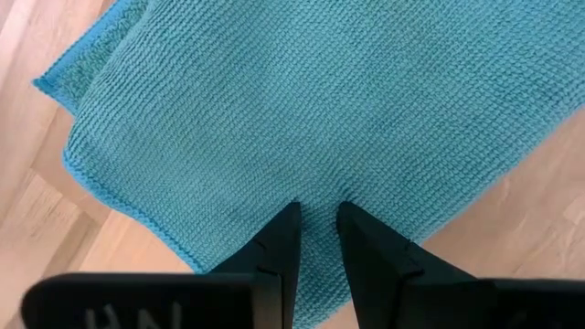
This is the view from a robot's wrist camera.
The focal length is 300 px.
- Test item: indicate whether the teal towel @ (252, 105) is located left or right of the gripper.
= left
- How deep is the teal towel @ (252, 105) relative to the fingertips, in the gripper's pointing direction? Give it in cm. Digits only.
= 1.4
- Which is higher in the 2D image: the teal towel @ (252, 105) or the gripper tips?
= the teal towel @ (252, 105)
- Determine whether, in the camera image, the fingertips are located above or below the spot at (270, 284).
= above
